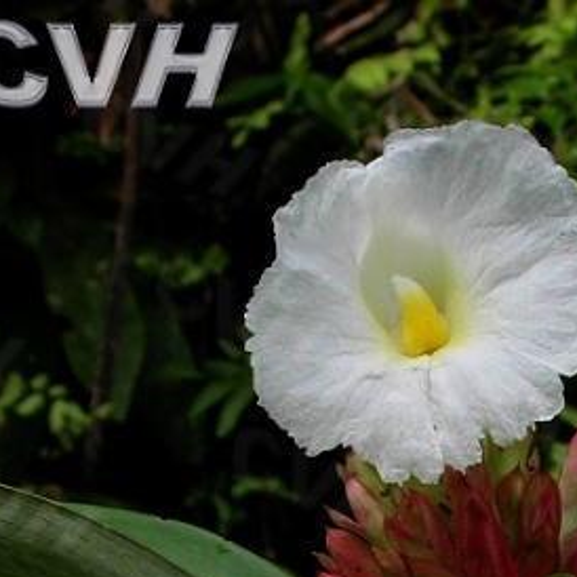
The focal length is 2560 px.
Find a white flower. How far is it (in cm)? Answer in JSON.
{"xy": [428, 300], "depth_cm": 52.0}
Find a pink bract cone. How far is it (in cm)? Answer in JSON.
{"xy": [466, 552], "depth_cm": 52.8}
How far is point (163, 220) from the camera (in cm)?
107.0
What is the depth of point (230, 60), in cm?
107.9
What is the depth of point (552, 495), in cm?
53.4
